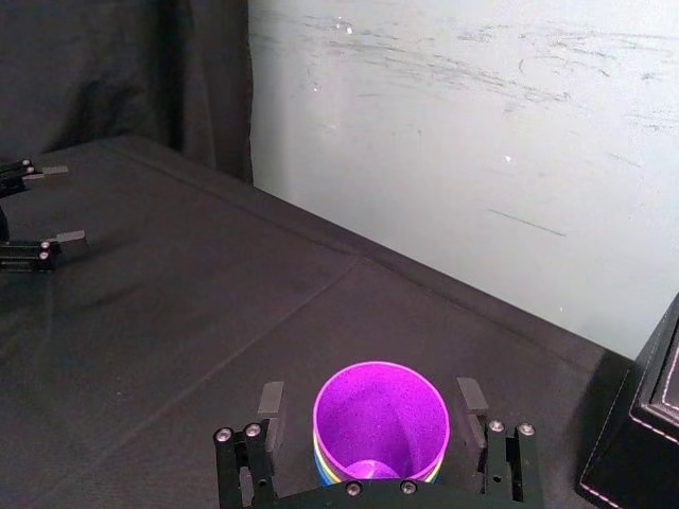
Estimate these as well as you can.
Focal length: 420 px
more distant: the purple cup at pixel <383, 418> or point <475, 440>	The purple cup at pixel <383, 418>
direct distance point <475, 440>–the purple cup at pixel <383, 418>	113 mm
point <359, 124> → point <245, 77> length	218 mm
